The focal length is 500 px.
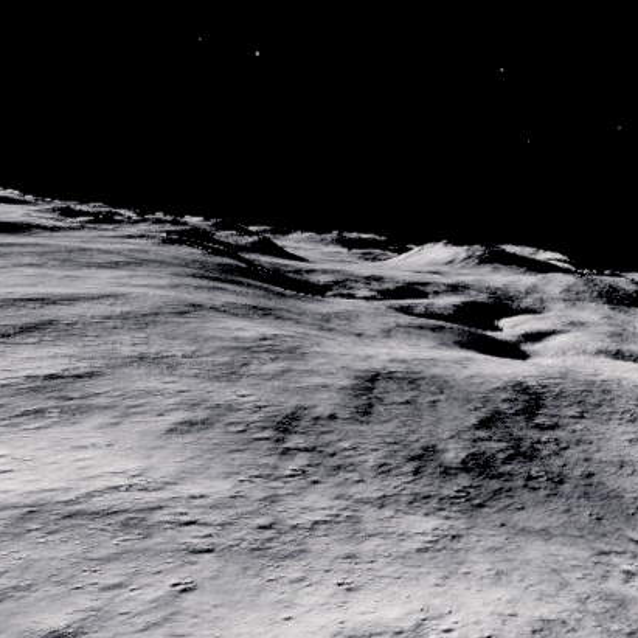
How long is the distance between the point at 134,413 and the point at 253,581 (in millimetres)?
24083

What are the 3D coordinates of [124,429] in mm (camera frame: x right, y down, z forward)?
(-13718, 7898, 39030)

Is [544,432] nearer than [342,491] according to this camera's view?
No

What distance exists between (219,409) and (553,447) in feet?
97.3

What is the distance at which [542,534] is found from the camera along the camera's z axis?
100 feet

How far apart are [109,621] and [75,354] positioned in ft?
147

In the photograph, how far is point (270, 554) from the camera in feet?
78.2

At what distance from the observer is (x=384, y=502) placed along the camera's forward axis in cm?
3195

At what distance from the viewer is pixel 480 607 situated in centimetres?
2178

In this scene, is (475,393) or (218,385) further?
(475,393)

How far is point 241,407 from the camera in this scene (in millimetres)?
45229

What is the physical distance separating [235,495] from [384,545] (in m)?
8.82

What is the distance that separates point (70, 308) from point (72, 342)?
60.7ft

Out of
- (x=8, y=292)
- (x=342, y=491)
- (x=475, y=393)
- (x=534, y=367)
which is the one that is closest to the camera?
(x=342, y=491)

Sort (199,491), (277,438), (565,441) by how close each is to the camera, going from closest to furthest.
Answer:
1. (199,491)
2. (277,438)
3. (565,441)

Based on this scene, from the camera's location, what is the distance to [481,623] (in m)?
20.5

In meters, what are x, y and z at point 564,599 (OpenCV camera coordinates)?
(11.83, 13.45, 23.51)

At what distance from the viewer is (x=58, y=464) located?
3203 cm

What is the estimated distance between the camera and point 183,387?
4950 cm

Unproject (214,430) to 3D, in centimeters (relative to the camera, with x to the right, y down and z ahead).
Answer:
(-752, 837, 3968)

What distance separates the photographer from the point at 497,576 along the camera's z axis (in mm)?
24983

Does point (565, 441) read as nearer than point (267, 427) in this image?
No

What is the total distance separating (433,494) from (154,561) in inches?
732
